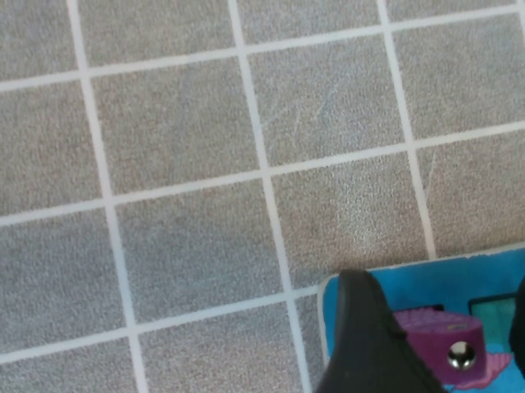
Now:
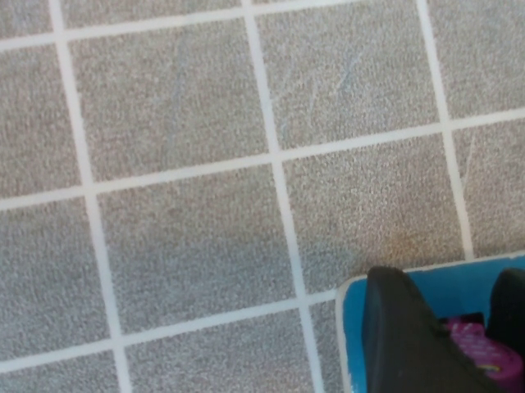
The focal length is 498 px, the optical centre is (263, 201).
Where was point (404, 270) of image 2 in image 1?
[375, 269]
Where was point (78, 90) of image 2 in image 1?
[99, 118]
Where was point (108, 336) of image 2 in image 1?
[124, 325]
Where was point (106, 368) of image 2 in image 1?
[122, 352]
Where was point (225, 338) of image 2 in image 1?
[223, 327]
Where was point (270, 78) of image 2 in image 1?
[260, 106]
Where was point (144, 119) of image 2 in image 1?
[154, 142]
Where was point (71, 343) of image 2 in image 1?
[93, 331]
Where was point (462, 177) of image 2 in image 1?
[425, 188]
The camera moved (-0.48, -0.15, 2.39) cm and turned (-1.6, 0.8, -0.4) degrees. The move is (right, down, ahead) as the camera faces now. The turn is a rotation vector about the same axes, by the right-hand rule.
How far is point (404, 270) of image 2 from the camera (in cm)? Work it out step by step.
In image 1: (375, 269)
Lens distortion: small
Corrected for the turn = (375, 269) rotated by (1.6, -0.8, 0.4) degrees = (367, 255)
Shift in x = 367 − 404 = -37 px
Pixels from centre = 367 − 263 = 104 px
Depth = (focal length × move right − pixels from centre × move ahead) / shift = (498 × (-0.48) − 104 × 2.39) / (-37) = (-239.04 − 248.56) / (-37) = -487.6 / (-37) = 13.2 cm
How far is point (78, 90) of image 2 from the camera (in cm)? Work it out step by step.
In image 1: (99, 118)
Lens distortion: small
Corrected for the turn = (99, 118) rotated by (1.6, -0.8, 0.4) degrees = (91, 102)
Shift in x = 91 − 78 = 13 px
Pixels from centre = 91 − 263 = -172 px
Depth = (focal length × move right − pixels from centre × move ahead) / shift = (498 × (-0.48) − (-172) × 2.39) / 13 = (-239.04 − (-411.08)) / 13 = 172.04 / 13 = 13.2 cm
